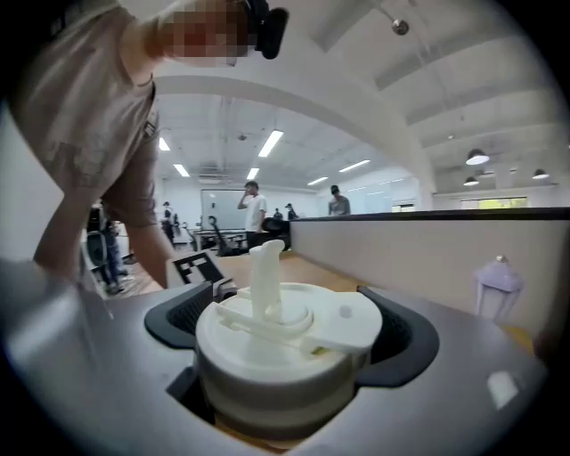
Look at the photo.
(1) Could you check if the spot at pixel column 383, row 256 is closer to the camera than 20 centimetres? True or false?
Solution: false
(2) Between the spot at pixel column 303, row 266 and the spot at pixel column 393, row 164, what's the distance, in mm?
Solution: 5660 millimetres
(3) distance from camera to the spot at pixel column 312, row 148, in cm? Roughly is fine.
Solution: 445 centimetres
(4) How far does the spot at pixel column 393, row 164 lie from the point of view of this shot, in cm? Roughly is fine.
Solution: 396 centimetres
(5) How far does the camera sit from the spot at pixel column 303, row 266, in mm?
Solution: 699 millimetres
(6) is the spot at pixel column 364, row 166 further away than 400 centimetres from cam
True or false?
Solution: true
